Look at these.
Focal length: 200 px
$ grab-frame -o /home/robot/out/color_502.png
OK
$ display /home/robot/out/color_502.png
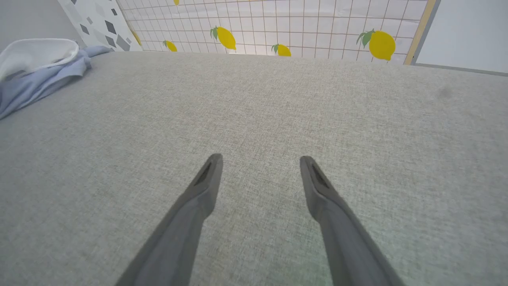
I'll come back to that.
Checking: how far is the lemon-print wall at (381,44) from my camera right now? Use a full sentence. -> The lemon-print wall at (381,44) sits 628 mm from the camera.
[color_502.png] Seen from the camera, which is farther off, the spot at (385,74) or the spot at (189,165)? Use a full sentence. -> Measured from the camera, the farther of the spot at (385,74) and the spot at (189,165) is the spot at (385,74).
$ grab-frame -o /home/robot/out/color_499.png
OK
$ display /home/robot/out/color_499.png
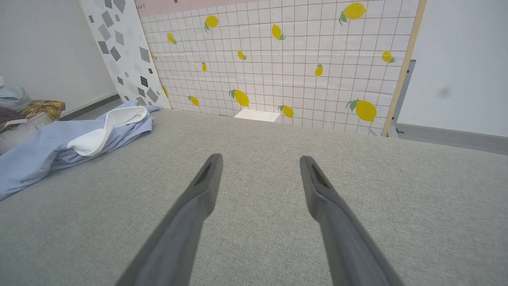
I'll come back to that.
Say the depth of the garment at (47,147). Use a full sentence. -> Looking through the camera, the garment at (47,147) is about 330 mm away.
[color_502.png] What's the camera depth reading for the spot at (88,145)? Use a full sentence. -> The distance between the lens and the spot at (88,145) is 176 mm.
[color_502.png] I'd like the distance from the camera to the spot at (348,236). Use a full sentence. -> The photo places the spot at (348,236) at a depth of 68 mm.
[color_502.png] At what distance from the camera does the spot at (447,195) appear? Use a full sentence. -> The camera's distance to the spot at (447,195) comes out to 109 mm.
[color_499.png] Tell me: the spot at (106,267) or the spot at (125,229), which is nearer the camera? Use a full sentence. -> Depth-wise, of the spot at (106,267) and the spot at (125,229), the nearer is the spot at (106,267).
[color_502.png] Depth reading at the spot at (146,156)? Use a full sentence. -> The spot at (146,156) sits 158 mm from the camera.
